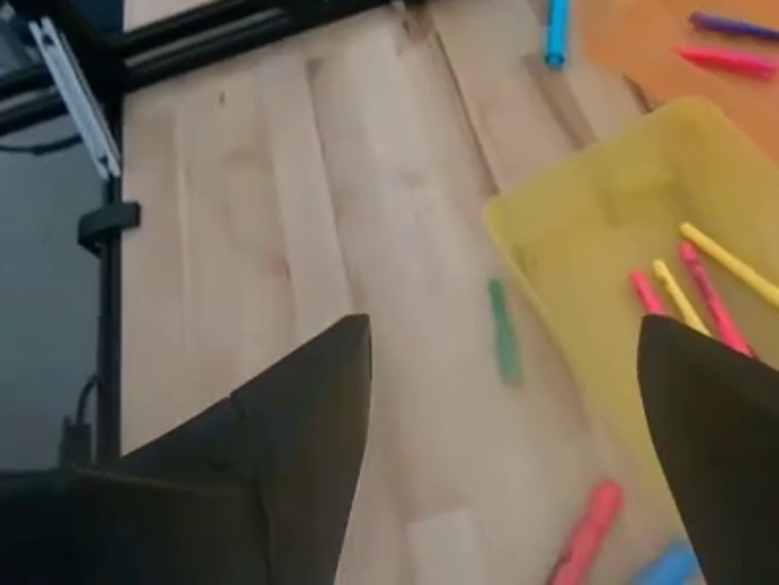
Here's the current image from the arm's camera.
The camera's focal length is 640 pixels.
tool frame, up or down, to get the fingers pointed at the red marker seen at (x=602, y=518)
Down.
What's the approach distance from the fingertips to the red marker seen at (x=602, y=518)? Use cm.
20.6 cm.
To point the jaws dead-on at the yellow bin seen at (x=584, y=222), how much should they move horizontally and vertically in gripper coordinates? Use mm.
94 mm right and 113 mm down.
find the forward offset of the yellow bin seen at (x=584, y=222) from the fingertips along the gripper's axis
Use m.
0.378 m.
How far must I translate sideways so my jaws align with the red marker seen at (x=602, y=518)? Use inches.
3.2 in right.
